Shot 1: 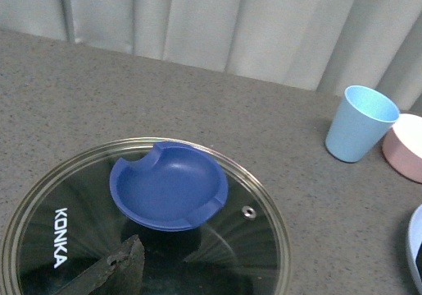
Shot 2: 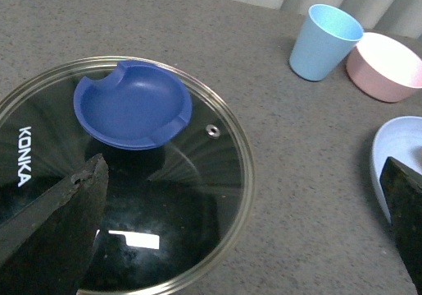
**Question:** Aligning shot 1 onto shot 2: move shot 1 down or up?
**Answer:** Up.

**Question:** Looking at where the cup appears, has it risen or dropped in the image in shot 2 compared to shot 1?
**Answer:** Risen.

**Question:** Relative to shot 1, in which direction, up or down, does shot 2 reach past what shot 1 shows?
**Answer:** Down.

